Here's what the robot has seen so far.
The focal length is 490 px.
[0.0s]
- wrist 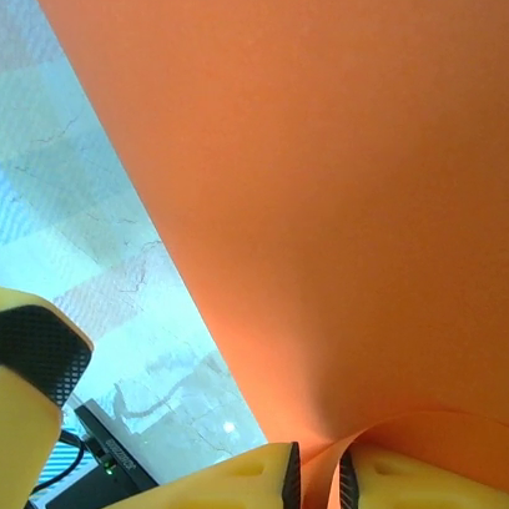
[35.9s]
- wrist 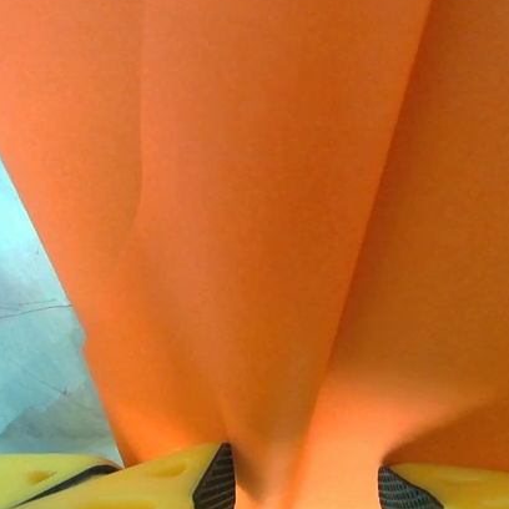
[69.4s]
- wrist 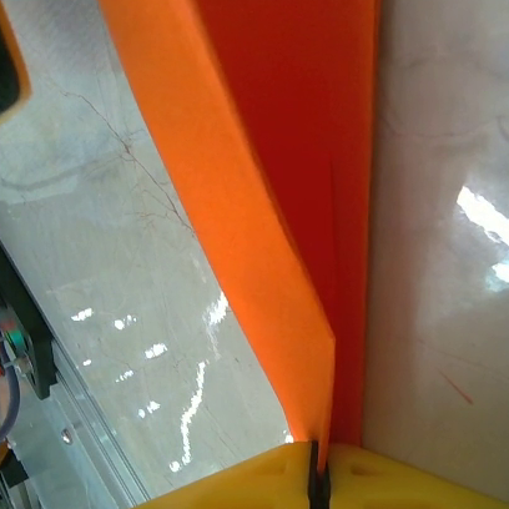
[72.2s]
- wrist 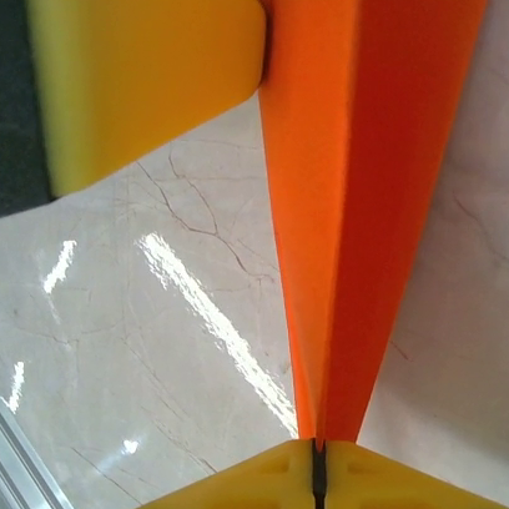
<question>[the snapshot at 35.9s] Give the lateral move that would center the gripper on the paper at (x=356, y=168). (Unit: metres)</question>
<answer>0.004 metres to the right</answer>
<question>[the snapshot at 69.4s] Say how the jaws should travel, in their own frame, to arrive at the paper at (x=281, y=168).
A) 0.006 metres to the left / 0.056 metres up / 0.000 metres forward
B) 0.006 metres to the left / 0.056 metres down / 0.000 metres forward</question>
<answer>A</answer>
